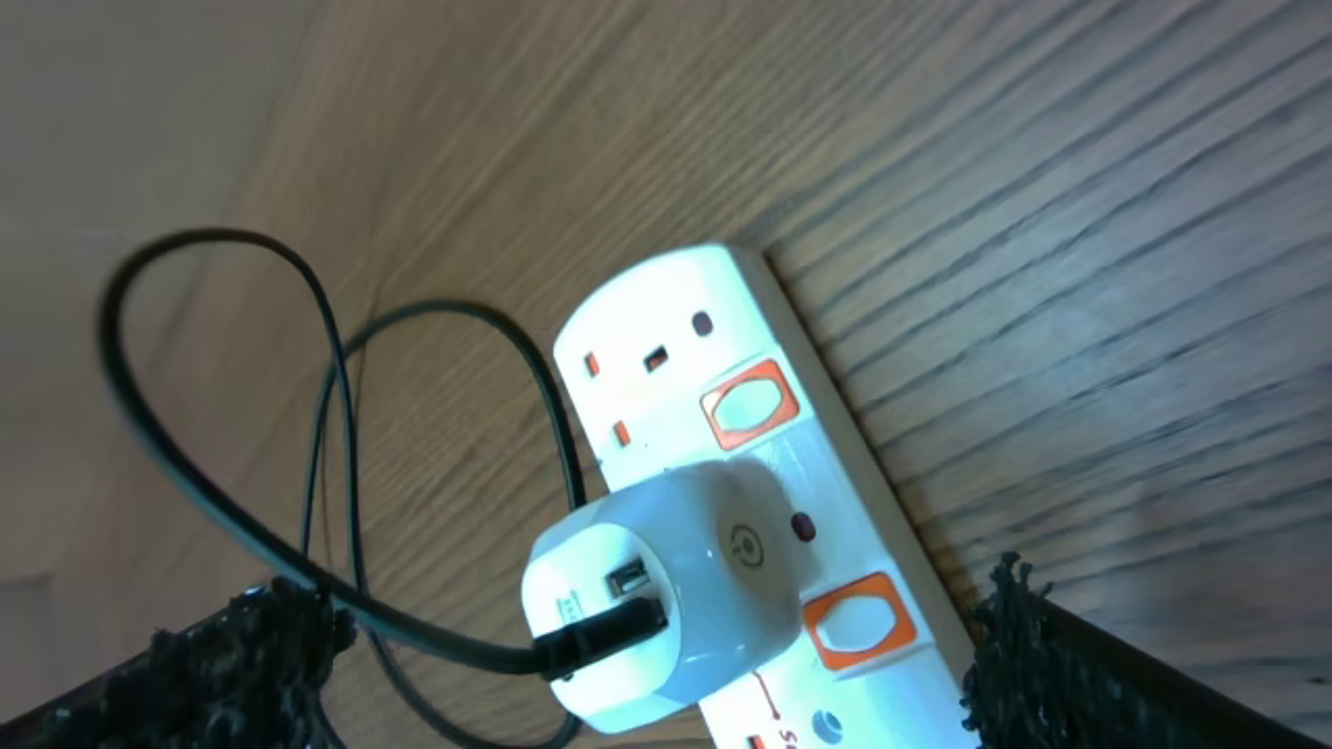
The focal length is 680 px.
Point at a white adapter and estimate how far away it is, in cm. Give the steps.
Position in the image: (673, 539)
Edge pixels: (626, 490), (710, 694)
Size in the image = √((710 − 626)² + (694 − 490)²) = 221 px
Physical size ≈ 4.5 cm
Depth = focal length × physical size ÷ size in the image = 680 × 4.5 ÷ 221 = 13.8 cm
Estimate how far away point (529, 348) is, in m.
0.253
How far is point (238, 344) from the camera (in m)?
0.452
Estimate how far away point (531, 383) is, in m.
0.255
